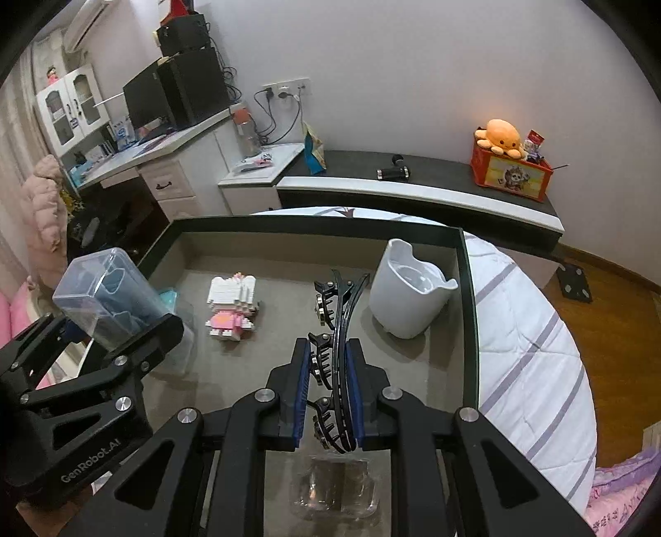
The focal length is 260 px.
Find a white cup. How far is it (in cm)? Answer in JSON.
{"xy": [407, 289], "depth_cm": 15.0}
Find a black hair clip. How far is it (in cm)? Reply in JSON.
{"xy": [337, 331], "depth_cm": 12.1}
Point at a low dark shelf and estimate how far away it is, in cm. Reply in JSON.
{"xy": [434, 178], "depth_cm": 87.3}
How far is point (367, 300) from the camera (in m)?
0.206
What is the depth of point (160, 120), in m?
1.119
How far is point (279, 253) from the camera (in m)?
0.230
